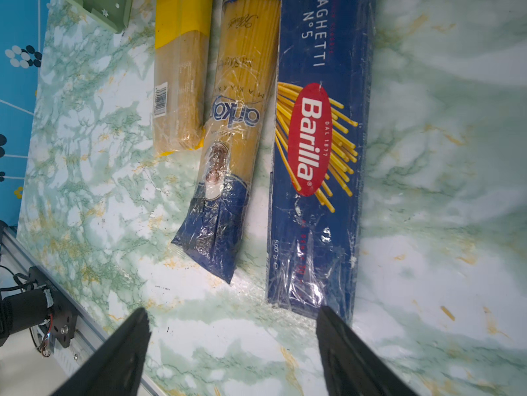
If the yellow barcoded bag @ x=178, y=86 were slid to the dark blue Barilla box @ x=318, y=172, which way would it move in the image, down or up?
Answer:
down
To be centred horizontally in the shot, must the yellow barcoded bag @ x=178, y=86 move to the right or to the left?
Answer:
right
Which way along the image's horizontal axis does the dark blue Barilla box @ x=318, y=172 need to go to meet the yellow barcoded bag @ x=178, y=86? Reply with left or right.
Answer:
left
Is the yellow barcoded bag @ x=178, y=86 a place that the dark blue Barilla box @ x=318, y=172 reaches by moving closer to the camera or farther from the camera?
Answer:
farther
down or up in the image to bring the gripper closer to the blue-and-yellow bag @ x=233, y=144?
Answer:
up
Where the blue-and-yellow bag @ x=233, y=144 is the reference, is the dark blue Barilla box @ x=318, y=172 right or left of it in the photo?
Answer:
right
